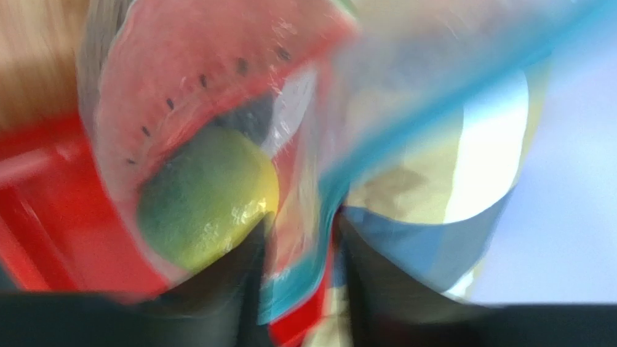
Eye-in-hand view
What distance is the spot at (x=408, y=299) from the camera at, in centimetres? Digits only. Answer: 8
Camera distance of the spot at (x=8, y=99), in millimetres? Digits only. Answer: 289
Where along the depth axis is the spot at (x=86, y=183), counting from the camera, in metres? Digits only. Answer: 0.35
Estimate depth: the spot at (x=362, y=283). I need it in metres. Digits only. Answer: 0.09
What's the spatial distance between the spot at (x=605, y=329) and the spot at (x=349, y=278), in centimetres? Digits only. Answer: 7
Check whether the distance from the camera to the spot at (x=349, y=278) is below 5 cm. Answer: No.
